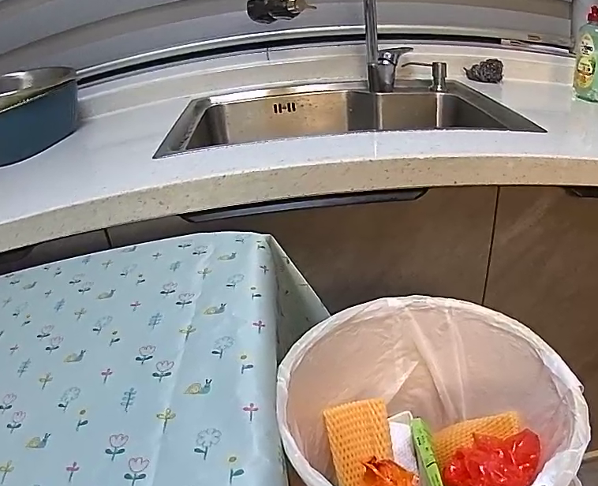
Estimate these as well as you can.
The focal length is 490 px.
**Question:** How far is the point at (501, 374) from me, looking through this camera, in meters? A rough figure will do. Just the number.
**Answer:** 0.43

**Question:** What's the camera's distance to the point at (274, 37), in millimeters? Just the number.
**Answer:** 1059

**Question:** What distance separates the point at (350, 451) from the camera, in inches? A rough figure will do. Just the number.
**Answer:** 17

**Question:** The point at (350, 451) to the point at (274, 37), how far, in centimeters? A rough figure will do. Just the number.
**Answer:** 93

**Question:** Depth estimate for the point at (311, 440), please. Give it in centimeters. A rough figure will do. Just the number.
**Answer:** 41

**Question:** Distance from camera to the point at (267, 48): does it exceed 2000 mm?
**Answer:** No

